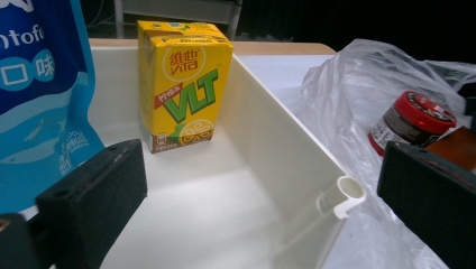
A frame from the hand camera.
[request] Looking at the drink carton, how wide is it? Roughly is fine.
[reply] 71 millimeters
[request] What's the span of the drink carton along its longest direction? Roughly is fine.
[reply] 109 millimeters
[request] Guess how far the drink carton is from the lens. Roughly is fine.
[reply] 193 millimeters
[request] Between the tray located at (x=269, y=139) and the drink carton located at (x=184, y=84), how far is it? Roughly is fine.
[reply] 85 millimeters
